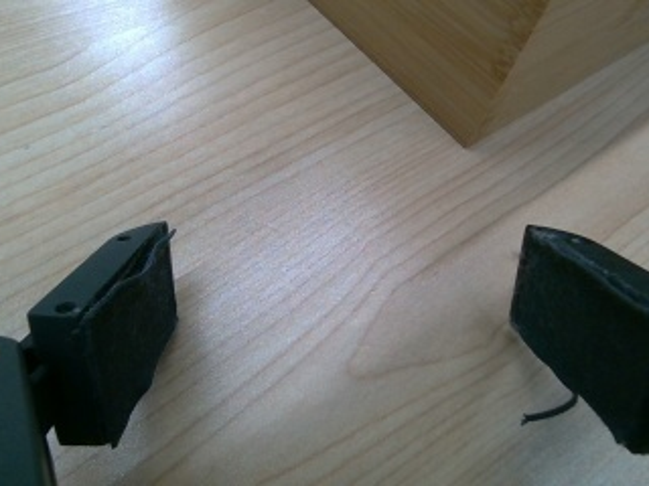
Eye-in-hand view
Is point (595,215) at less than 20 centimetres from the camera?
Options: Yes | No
Yes
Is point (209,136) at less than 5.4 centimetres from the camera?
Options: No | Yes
No
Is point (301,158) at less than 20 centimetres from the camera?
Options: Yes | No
Yes
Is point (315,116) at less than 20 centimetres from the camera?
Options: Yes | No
Yes
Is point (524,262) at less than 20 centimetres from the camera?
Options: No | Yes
Yes
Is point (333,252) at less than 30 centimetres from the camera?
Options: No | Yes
Yes
